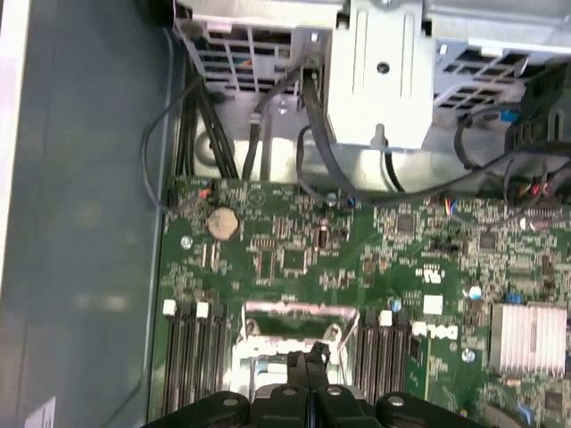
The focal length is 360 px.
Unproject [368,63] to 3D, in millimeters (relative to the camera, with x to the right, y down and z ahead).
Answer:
(38, -71, 160)

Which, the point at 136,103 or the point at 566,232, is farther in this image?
the point at 566,232

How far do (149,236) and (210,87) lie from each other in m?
0.109

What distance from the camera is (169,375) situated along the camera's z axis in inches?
9.07

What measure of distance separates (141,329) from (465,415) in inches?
8.52

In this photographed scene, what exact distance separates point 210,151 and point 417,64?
0.150 m

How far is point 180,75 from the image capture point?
9.42 inches

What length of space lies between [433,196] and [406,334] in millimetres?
95

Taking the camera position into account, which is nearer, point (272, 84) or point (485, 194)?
point (272, 84)

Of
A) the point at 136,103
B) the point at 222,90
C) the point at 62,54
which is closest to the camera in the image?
the point at 62,54

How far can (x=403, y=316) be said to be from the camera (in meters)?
0.221

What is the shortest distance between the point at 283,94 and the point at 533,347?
9.46 inches

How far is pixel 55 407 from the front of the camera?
5.18 inches

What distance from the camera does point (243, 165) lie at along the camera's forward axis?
10.05 inches

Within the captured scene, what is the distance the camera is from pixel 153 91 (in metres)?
0.206

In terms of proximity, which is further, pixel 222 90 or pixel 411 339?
pixel 222 90

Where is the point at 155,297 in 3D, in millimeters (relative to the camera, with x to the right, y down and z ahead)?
(-86, 52, 234)

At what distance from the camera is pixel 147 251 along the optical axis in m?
0.218

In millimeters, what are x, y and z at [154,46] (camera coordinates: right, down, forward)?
(-75, -100, 203)

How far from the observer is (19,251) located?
4.08 inches

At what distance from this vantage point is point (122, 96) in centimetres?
16.7

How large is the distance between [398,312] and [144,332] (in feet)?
0.528

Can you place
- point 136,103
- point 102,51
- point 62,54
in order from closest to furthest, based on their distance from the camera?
1. point 62,54
2. point 102,51
3. point 136,103
